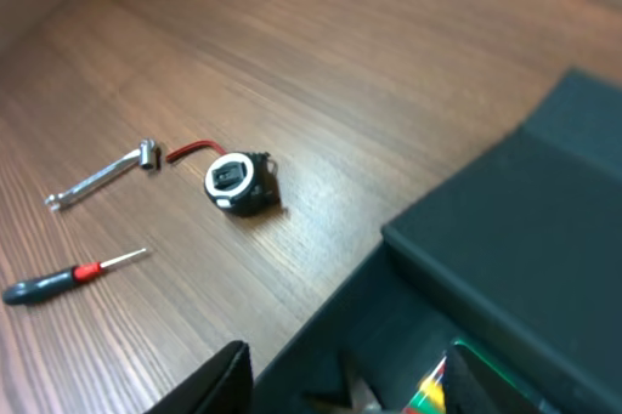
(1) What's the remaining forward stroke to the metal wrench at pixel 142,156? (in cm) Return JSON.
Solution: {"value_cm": 32.0}
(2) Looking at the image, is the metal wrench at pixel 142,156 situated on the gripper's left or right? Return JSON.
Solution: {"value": "left"}
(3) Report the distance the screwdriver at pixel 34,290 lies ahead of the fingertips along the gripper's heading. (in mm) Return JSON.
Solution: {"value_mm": 226}
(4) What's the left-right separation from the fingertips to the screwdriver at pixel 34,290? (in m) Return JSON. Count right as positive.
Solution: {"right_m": -0.292}
